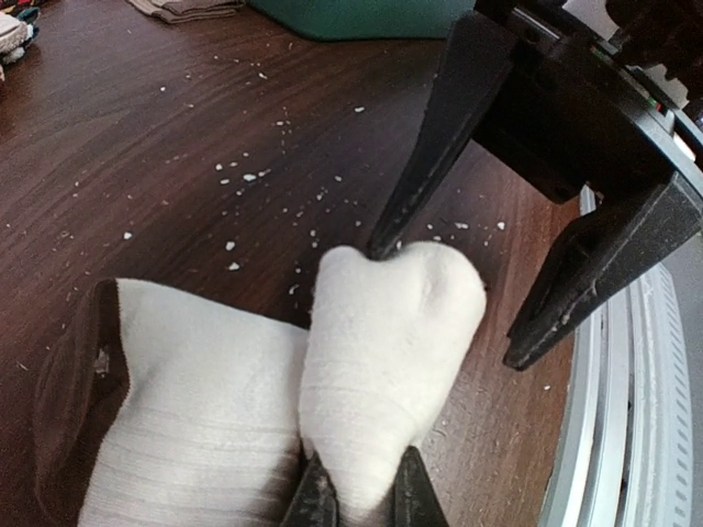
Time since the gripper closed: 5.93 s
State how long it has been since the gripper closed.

5.93 s

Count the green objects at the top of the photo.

One

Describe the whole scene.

A close-up view shows white fabric held at the bottom of the frame, above a dark brown wood-grain surface scattered with small white flecks. A black two-pronged gripper-like device reaches in from the upper right, and part of a green object is visible at the top. Pale grey ridged strips run along the right side.

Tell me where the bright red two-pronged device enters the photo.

The two-pronged device is black, not bright red, and it comes in from the upper right.

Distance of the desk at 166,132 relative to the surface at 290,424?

roughly 14.9 centimeters

